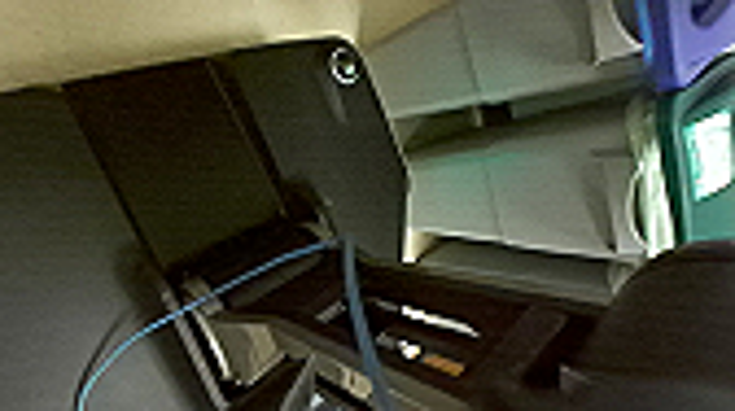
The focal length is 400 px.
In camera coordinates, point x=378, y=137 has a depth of 661 millimetres.
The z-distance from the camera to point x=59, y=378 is 385 millimetres.
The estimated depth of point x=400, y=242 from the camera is 666 millimetres.
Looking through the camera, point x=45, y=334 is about 384 millimetres away.
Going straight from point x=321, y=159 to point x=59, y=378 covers 389 millimetres.
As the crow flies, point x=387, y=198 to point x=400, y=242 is 77 millimetres.
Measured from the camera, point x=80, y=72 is 661 millimetres away.
